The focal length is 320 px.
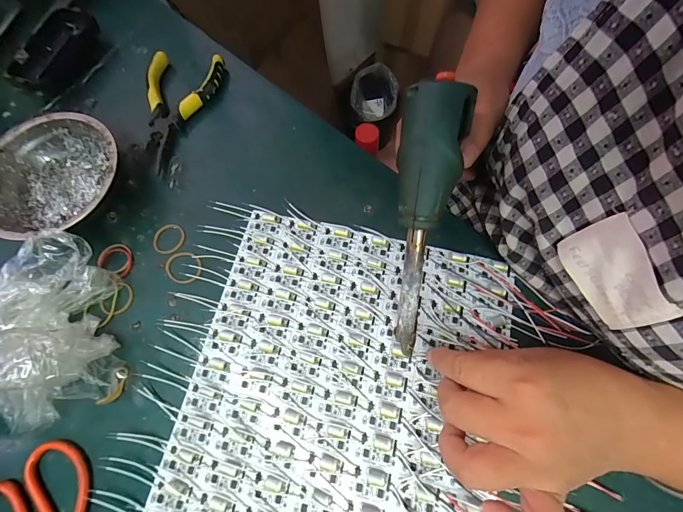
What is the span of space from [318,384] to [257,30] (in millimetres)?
870

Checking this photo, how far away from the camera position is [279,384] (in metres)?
0.254

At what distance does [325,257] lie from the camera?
0.947ft

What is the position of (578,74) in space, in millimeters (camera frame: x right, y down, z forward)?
(126, -97, 169)

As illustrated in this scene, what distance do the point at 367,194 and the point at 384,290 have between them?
96mm

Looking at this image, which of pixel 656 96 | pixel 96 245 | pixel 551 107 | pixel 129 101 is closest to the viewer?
pixel 656 96

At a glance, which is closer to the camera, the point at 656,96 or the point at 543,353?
the point at 656,96

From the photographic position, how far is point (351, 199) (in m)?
0.307

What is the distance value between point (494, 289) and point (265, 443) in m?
0.219

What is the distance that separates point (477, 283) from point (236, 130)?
0.921 feet

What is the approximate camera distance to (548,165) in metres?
0.186

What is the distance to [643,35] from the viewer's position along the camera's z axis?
14.8 centimetres

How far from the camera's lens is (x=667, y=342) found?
16.3 cm

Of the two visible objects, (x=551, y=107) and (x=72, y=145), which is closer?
(x=551, y=107)

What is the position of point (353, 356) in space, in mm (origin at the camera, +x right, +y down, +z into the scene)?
(9, 81, 259)

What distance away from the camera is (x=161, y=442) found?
24.5cm

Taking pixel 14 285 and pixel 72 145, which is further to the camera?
pixel 72 145

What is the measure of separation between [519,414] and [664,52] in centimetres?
18.6

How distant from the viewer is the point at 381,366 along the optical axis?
0.838 ft

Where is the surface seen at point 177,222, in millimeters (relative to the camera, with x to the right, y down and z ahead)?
(-158, -32, 306)

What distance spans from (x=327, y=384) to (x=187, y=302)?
141 mm

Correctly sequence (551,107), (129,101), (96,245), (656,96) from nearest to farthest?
(656,96) < (551,107) < (96,245) < (129,101)

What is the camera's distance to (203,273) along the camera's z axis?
287mm
